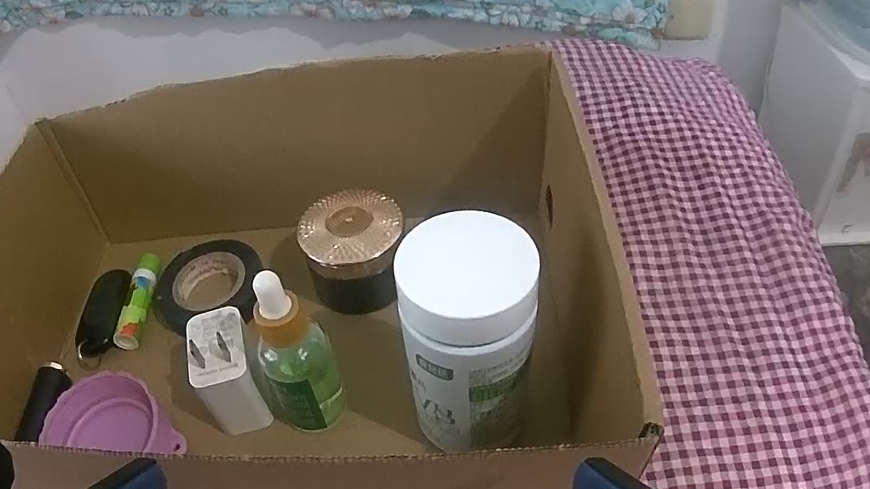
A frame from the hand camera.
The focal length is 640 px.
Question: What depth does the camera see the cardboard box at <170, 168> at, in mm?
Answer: 367 mm

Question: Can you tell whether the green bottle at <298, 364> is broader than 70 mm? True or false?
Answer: False

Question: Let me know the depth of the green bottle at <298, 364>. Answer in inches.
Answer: 10.1 in

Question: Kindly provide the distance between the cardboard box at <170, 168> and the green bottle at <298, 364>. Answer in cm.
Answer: 17.9 cm

